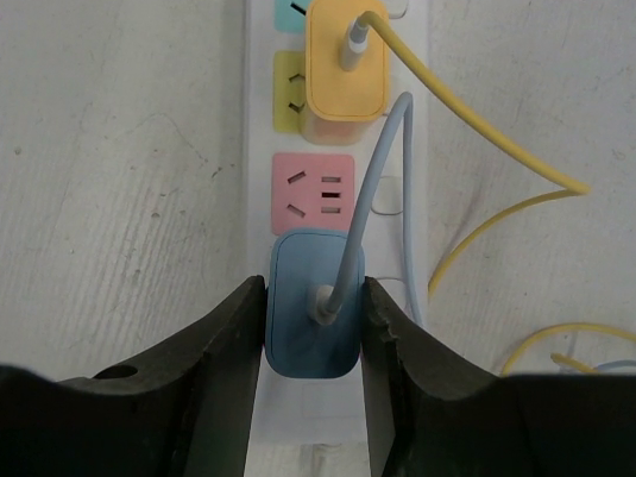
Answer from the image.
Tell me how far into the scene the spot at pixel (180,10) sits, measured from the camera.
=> The camera is 21.6 centimeters from the spot at pixel (180,10).
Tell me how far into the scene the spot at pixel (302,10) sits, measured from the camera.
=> The camera is 19.0 centimeters from the spot at pixel (302,10).
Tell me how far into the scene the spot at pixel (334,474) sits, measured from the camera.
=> The camera is 21.9 centimeters from the spot at pixel (334,474).
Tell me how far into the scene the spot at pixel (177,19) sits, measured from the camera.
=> The camera is 21.6 centimeters from the spot at pixel (177,19).
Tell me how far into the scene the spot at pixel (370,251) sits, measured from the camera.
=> The camera is 19.2 centimeters from the spot at pixel (370,251).
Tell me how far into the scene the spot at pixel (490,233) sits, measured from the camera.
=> The camera is 22.8 centimeters from the spot at pixel (490,233).
